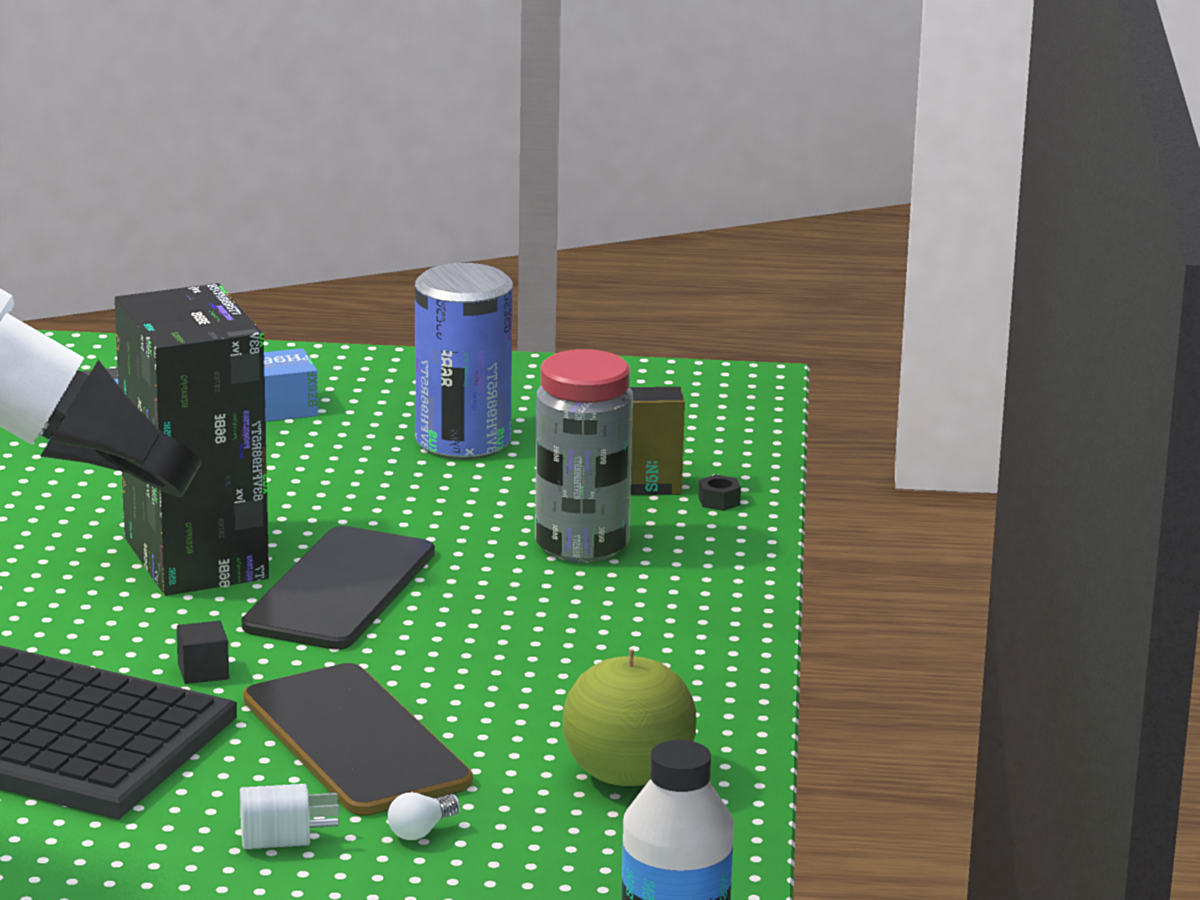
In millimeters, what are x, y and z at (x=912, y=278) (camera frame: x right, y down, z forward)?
(398, -218, 4270)

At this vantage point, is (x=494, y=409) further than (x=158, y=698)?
Yes

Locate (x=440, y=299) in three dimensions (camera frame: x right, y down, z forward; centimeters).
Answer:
(-10.7, -10.1, 224.9)

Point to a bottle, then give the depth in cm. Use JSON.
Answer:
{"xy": [678, 830], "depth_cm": 166.1}

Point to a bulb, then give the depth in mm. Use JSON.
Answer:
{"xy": [419, 814], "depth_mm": 1817}

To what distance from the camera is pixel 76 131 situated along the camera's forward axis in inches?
188.92

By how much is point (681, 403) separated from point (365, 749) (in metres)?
0.42

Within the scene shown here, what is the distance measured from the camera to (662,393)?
2234 millimetres

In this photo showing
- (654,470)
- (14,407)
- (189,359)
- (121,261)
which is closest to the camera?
(14,407)

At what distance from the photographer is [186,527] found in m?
2.08

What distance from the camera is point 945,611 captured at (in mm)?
4071

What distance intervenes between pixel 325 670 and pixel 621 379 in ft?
0.90

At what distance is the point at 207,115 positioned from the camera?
4.87m

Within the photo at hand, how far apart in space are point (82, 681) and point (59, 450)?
1.107 ft

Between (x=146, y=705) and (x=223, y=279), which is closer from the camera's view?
(x=146, y=705)

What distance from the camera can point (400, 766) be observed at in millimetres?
1888

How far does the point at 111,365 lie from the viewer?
2438mm

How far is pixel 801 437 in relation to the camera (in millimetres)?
2343

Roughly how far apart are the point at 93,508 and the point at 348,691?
0.32 metres
